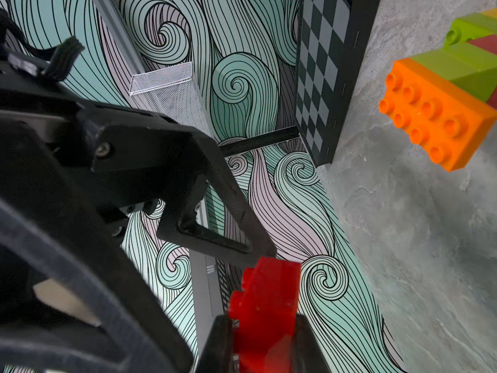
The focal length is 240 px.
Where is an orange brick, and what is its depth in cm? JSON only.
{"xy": [446, 121], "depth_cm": 12.0}
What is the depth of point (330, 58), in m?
0.392
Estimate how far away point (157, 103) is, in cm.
56.6
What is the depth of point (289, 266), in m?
0.107
